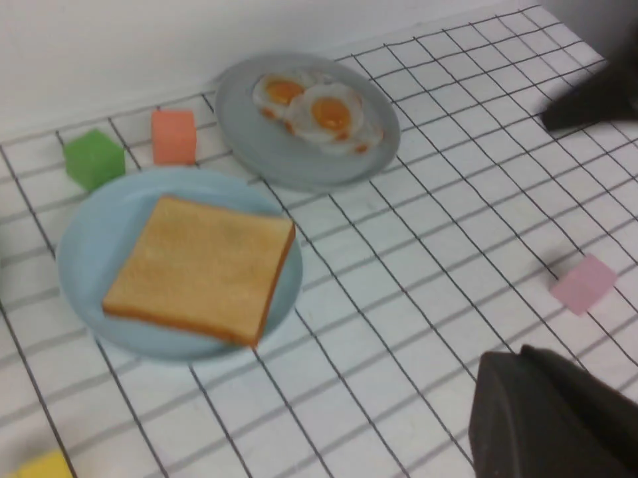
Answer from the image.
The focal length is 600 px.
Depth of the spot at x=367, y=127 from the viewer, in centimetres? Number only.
62
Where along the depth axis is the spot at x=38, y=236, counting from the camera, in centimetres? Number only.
46
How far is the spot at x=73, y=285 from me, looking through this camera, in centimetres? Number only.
43
